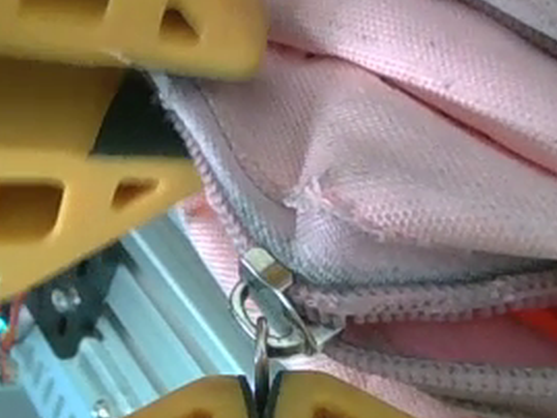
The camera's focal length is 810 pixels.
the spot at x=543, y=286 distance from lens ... 4.4 in.
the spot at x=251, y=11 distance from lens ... 3.9 in.
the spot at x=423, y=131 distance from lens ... 4.3 in.
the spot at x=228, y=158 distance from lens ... 4.2 in.
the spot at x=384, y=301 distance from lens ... 4.3 in.
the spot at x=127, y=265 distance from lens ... 13.7 in.
